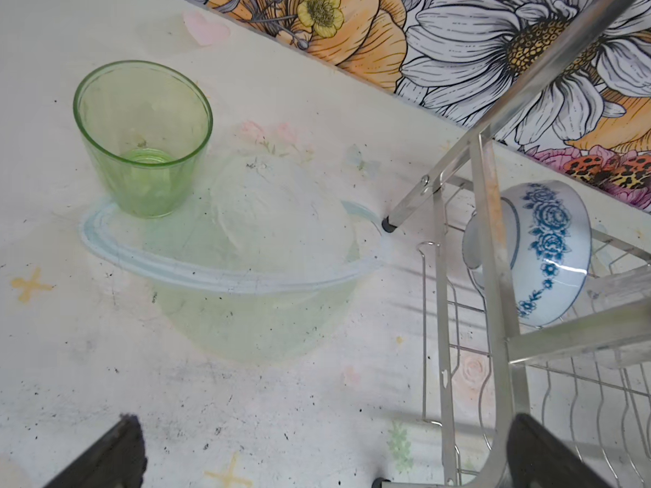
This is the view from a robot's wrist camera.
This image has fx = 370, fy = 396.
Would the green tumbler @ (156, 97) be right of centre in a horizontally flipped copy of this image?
Yes.

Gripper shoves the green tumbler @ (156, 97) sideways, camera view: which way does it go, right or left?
Left.

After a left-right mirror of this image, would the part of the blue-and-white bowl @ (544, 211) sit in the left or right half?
Left.

